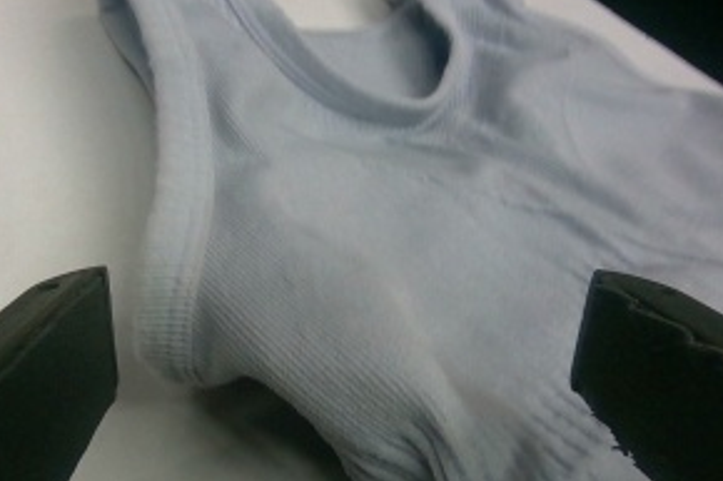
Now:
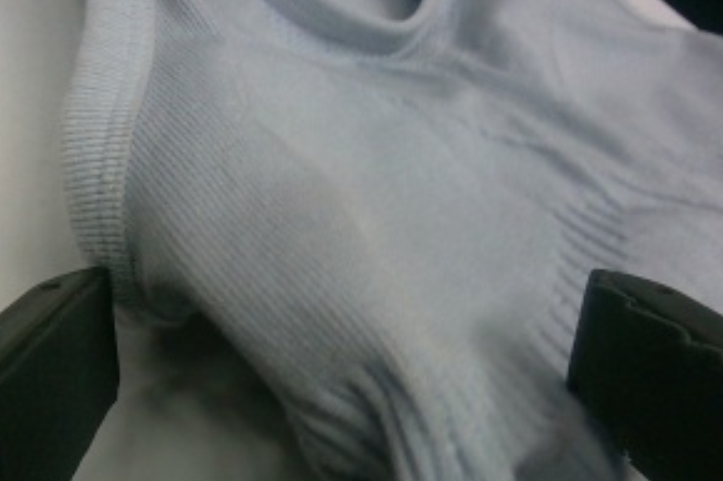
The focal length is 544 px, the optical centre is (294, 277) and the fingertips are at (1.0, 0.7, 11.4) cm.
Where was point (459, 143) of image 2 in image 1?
[482, 213]
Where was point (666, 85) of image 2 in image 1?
[676, 145]
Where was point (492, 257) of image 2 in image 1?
[519, 316]
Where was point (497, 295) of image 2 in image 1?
[525, 349]
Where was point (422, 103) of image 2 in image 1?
[447, 179]
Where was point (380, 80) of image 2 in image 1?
[407, 160]
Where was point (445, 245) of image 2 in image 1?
[478, 306]
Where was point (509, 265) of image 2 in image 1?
[535, 321]
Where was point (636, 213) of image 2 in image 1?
[648, 270]
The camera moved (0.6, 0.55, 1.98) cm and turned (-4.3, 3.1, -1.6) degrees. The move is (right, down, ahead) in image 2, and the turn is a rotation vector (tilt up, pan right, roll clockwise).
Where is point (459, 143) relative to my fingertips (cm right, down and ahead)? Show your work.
Same point in image 1: (482, 213)
Lens distortion: small
Without the rotation = (482, 213) rotated by (4.3, -3.1, 1.6) degrees = (454, 177)
Shift in y = 177 − 143 = 34 px
Pixels from centre = 177 − 277 = -100 px
Depth = (focal length × move down − pixels from centre × move ahead) ÷ shift = (544 × 0.55 − (-100) × 1.98) ÷ 34 = (299.2 − (-198)) ÷ 34 = 497.2 ÷ 34 = 14.6 cm
Right of the camera = (x − centre x) × depth ÷ focal length = (459 − 294) × 14.6 ÷ 544 = 4.4 cm
Down from the camera = (y − centre y) × depth ÷ focal length = (143 − 277) × 14.6 ÷ 544 = -3.6 cm
Offset = (right, down, depth) − fingertips = (4.4, -3.6, 14.6) − (1.0, 0.7, 11.4) = (3.4, -4.3, 3.2) cm
If I closed now, would that point be between the fingertips? no
